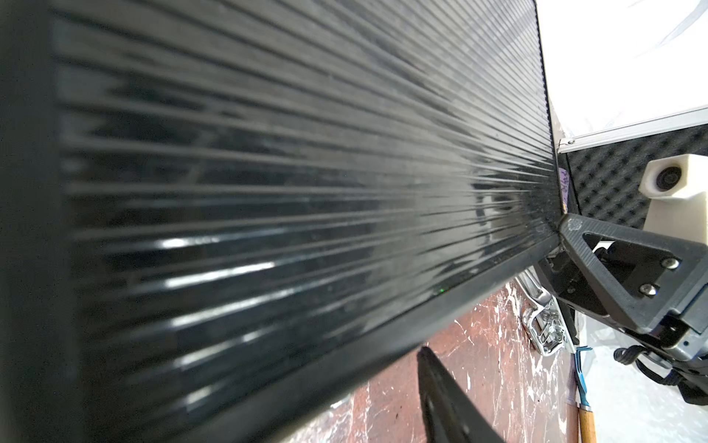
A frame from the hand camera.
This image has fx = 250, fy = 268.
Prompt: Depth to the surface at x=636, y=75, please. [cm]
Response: Maybe 52.9 cm.

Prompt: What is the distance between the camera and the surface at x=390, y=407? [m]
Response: Close to 0.150 m.

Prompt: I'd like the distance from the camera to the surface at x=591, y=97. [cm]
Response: It's about 59.4 cm away.

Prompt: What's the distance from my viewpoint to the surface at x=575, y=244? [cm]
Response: Depth: 18.0 cm.

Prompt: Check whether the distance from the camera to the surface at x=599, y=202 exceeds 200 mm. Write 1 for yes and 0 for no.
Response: 1

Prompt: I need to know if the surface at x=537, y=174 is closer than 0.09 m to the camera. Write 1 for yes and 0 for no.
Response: 0

